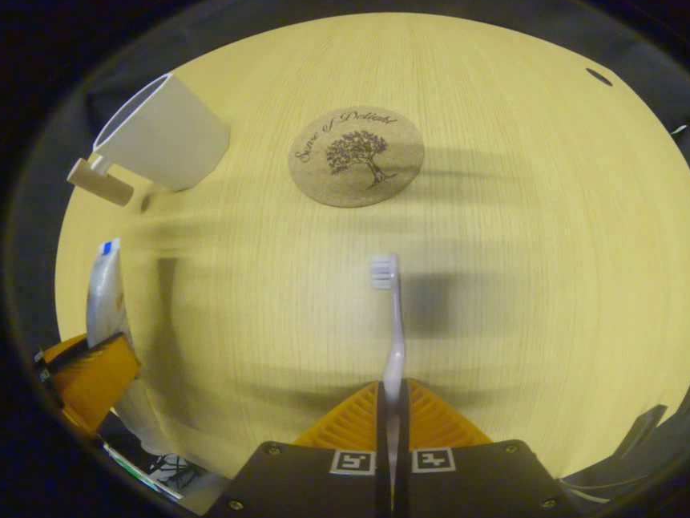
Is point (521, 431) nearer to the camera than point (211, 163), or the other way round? point (521, 431)
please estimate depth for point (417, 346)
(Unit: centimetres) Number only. 14.0
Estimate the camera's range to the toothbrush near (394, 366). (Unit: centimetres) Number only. 13.5
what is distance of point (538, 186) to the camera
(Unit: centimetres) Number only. 14.0
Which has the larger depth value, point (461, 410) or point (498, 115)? point (498, 115)
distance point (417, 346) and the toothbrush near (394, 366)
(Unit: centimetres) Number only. 1.9
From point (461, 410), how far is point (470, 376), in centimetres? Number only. 2.9
